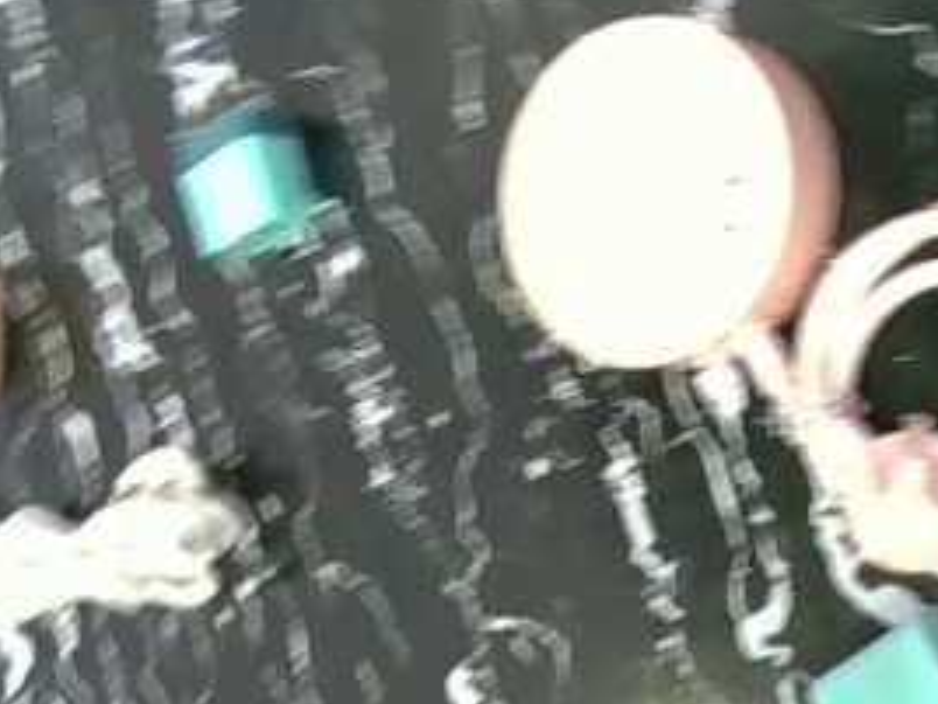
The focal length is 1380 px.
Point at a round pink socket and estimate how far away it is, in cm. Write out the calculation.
Position in the image: (670, 190)
Edges: (668, 15), (668, 366)
Span in the image = 366 - 15 = 351 px
True span ≈ 9.9 cm
Depth = focal length · true span / span in the image = 1380 · 9.9 / 351 = 38.9 cm
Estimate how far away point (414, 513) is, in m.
0.511
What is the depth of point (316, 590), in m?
0.547
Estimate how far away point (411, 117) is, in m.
0.488
